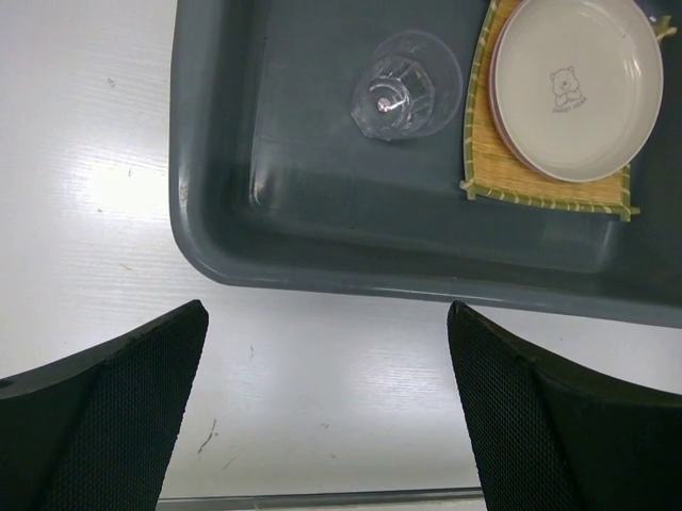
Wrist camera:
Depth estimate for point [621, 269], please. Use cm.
48.2 cm
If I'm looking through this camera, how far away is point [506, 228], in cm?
46.8 cm
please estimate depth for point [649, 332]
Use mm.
540 mm
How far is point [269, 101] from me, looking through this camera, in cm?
39.9 cm
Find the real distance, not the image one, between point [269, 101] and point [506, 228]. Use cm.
28.8 cm
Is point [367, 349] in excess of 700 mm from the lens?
No
